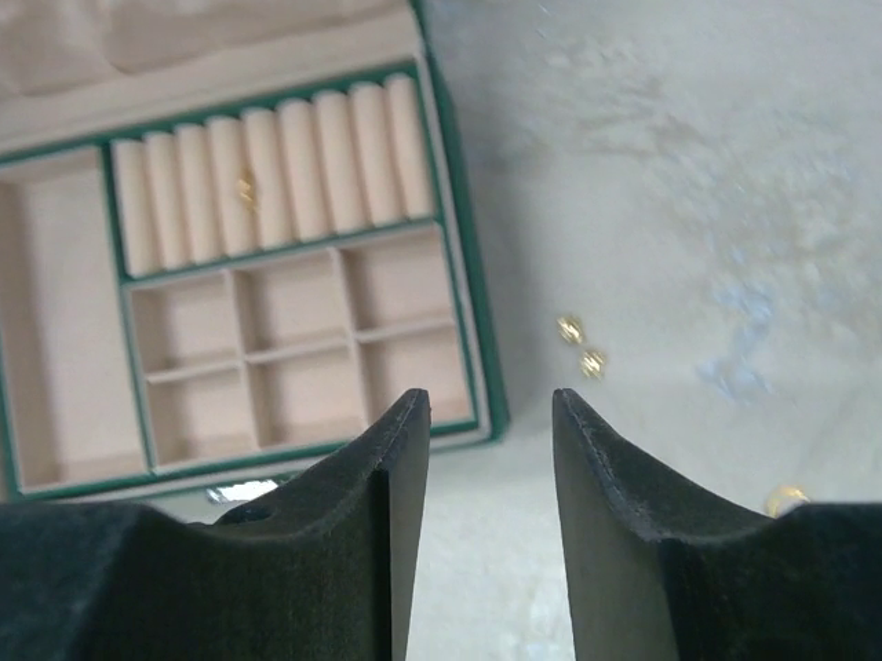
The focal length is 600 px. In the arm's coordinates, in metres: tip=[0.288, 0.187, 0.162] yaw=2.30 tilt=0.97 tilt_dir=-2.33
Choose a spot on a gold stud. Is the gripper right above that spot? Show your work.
Gold stud: at (568, 322)
Going straight down, the gripper lands at: (528, 392)
Gap right in the image ≈ 0.021 m
Gap up in the image ≈ 0.035 m
Image right, in the arm's axes = (cos(yaw), sin(yaw)) = (cos(2.30), sin(2.30)) = (-0.666, 0.746)
Image up, in the arm's axes = (-sin(yaw), cos(yaw)) = (-0.746, -0.666)
Move = gap right × image right + gap up × image up = 0.021 × (-0.666, 0.746) + 0.035 × (-0.746, -0.666) = (-0.040, -0.008) m
New position = tip + move = (0.288, 0.187) + (-0.040, -0.008) = (0.248, 0.179) m
Distance to move = √((-0.040)² + (-0.008)²) = 0.041 m
Lined up (within 0.02 m)? 0.041 ≥ 0.02, so no
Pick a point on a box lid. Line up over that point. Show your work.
Box lid: at (28, 72)
Going straight down, the gripper lands at: (528, 392)
Gap right in the image ≈ -0.205 m
Gap up in the image ≈ 0.136 m
Image right, in the arm's axes = (cos(yaw), sin(yaw)) = (cos(2.30), sin(2.30)) = (-0.666, 0.746)
Image up, in the arm's axes = (-sin(yaw), cos(yaw)) = (-0.746, -0.666)
Move = gap right × image right + gap up × image up = -0.205 × (-0.666, 0.746) + 0.136 × (-0.746, -0.666) = (0.035, -0.244) m
New position = tip + move = (0.288, 0.187) + (0.035, -0.244) = (0.323, -0.057) m
Distance to move = √(0.035² + (-0.244)²) = 0.246 m
Lined up to begin with (within 0.02 m)? 0.246 ≥ 0.02, so no
